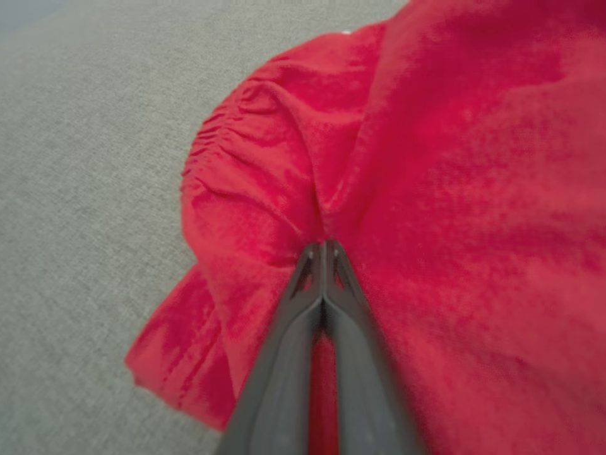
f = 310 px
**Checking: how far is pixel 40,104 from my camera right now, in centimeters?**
20.6 cm

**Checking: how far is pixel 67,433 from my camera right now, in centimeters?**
9.7 cm

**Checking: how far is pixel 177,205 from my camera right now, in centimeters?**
13.2 cm

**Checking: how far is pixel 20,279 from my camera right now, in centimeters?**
13.2 cm

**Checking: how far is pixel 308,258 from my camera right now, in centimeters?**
9.2 cm

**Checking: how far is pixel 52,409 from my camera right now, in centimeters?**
10.2 cm

